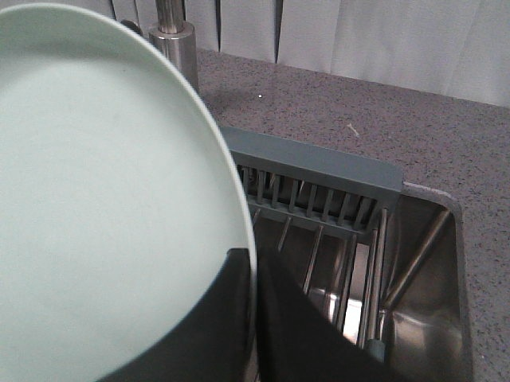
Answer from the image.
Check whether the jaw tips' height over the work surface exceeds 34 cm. No.
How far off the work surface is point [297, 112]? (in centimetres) ~0 cm.
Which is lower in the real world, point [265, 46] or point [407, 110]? Point [407, 110].
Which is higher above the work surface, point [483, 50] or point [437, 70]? Point [483, 50].
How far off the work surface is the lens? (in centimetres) ~26 cm.
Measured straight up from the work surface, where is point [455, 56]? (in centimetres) ~5 cm.
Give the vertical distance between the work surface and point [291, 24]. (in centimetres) ~6 cm.
